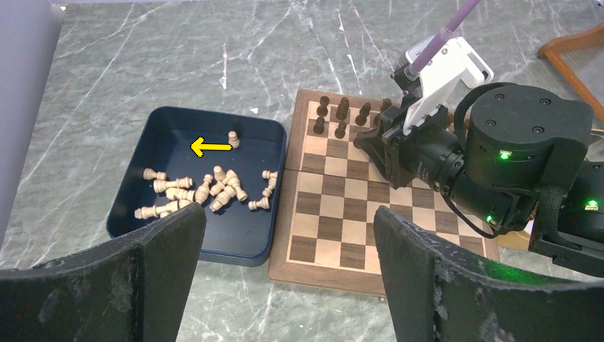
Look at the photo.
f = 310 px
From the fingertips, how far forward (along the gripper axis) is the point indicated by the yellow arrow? 233 millimeters
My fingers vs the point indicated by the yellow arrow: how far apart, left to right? Left 155 millimeters
